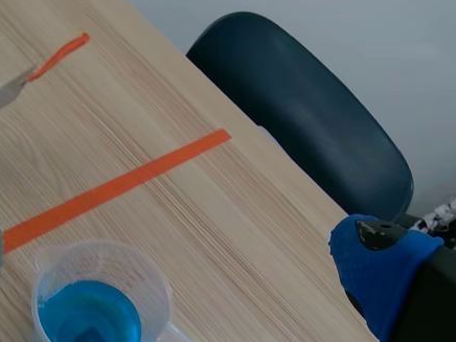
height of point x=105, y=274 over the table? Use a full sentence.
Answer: Point x=105, y=274 is 1.9 inches above the table.
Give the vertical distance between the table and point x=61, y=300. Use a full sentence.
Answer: Relative to the table, the height of point x=61, y=300 is 1.0 inches.
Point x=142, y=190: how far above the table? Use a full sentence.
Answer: Measured up from the table, point x=142, y=190 is at 0.0 inches.
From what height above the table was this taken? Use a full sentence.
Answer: The lens's height over the table is 13.5 inches.
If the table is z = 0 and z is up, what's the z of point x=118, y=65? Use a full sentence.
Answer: Measured up from the table, point x=118, y=65 is at 0.0 inches.
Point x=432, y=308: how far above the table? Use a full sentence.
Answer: Point x=432, y=308 is 11.4 inches above the table.
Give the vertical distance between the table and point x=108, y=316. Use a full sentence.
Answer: Measured up from the table, point x=108, y=316 is at 0.8 inches.
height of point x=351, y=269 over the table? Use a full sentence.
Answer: Relative to the table, the height of point x=351, y=269 is 10.7 inches.
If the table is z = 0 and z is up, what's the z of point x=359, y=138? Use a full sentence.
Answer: Measured up from the table, point x=359, y=138 is at 2.1 inches.
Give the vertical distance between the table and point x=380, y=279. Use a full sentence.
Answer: Point x=380, y=279 is 11.1 inches above the table.
